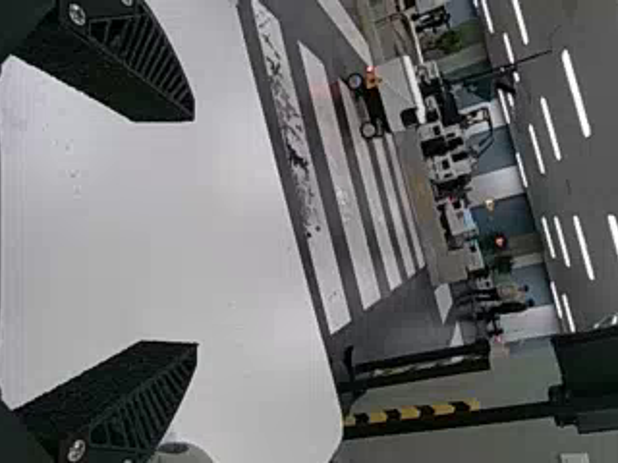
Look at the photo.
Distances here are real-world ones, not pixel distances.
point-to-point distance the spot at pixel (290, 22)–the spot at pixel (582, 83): 13.9 ft
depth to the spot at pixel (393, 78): 14.4 ft
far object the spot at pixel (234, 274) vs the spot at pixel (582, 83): the spot at pixel (582, 83)
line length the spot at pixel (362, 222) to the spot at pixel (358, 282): 2.3 ft
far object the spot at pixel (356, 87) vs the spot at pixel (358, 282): the spot at pixel (356, 87)
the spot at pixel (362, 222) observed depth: 12.4 ft
